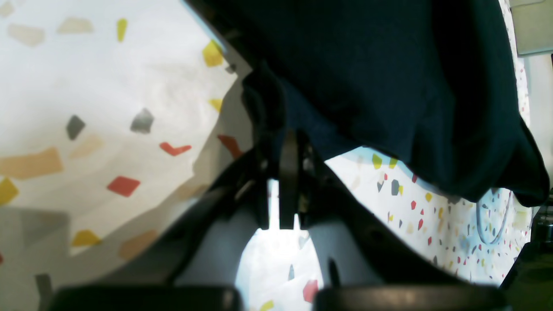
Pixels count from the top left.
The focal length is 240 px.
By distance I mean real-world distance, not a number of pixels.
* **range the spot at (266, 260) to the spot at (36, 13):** 14 cm.
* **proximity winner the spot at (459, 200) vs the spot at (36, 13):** The spot at (36, 13).
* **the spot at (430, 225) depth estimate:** 23 cm.
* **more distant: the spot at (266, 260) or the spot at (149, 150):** The spot at (266, 260).
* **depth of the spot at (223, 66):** 12 cm.
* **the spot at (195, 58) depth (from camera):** 11 cm.
